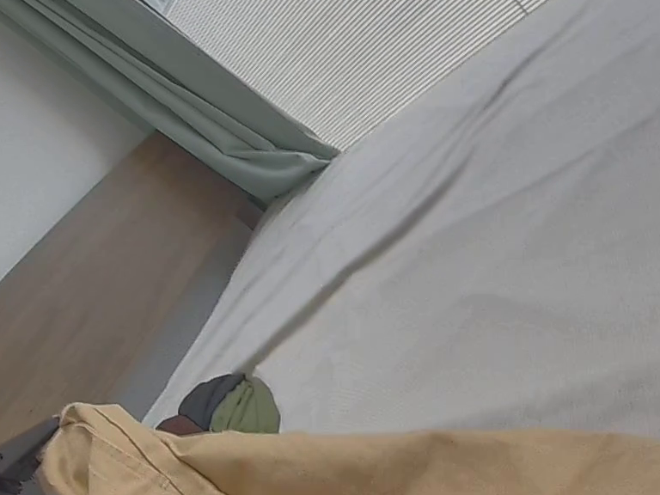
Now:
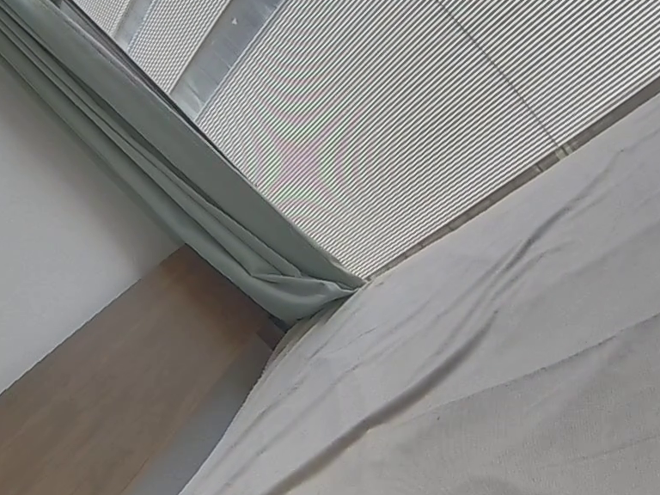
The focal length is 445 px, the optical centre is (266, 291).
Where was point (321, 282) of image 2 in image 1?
[297, 154]
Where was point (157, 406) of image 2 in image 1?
[142, 293]
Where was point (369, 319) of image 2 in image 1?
[347, 181]
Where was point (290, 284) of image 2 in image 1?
[266, 158]
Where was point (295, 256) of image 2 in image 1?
[269, 131]
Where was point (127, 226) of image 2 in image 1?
[92, 119]
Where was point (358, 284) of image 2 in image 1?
[335, 154]
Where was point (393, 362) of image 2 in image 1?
[372, 212]
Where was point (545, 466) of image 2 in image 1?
[533, 273]
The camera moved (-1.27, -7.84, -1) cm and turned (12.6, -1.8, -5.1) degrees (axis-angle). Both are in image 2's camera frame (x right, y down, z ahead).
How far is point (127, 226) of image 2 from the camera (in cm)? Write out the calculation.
In image 1: (92, 119)
Lens distortion: too large to triangulate
Estimated depth ≈ 148.6 cm
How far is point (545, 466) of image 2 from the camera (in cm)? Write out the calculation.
In image 1: (533, 273)
Lens distortion: too large to triangulate
Estimated depth ≈ 35.6 cm
